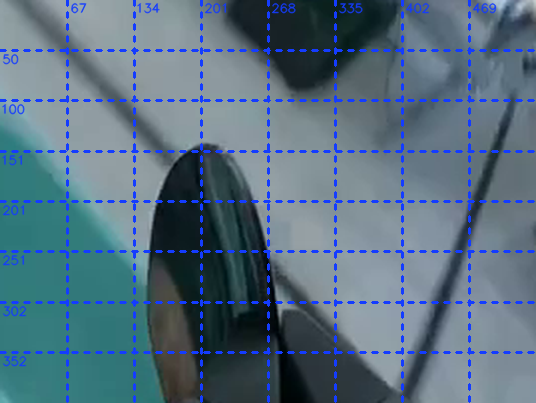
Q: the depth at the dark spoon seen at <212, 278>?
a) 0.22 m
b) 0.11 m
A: b
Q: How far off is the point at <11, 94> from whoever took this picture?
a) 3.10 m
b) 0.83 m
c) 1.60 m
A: c
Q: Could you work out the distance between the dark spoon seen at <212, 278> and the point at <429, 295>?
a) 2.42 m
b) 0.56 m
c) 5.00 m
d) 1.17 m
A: a
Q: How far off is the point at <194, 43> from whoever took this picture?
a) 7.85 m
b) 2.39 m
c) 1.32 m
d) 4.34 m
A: b
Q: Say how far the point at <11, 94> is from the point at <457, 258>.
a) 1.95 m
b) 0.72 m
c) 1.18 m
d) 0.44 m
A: a
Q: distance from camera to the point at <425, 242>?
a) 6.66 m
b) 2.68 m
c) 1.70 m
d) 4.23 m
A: b
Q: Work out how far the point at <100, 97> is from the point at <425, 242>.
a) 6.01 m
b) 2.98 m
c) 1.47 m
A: c
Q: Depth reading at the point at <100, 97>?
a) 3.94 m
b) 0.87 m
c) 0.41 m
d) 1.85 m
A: d
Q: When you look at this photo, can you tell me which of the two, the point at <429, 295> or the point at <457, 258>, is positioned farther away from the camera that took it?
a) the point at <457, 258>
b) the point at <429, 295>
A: a
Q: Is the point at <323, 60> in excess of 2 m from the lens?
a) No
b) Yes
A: b
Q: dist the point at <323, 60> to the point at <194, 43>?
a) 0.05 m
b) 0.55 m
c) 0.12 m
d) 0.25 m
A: b
